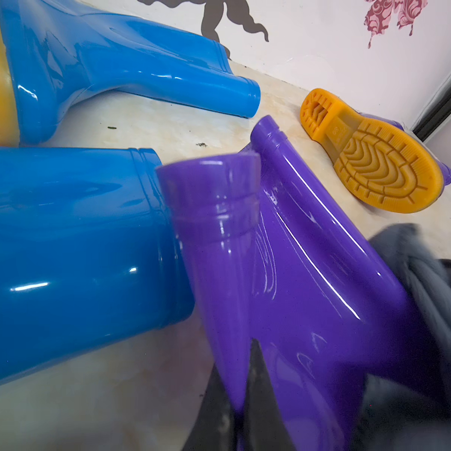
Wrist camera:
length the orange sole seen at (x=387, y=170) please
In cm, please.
22.4 cm
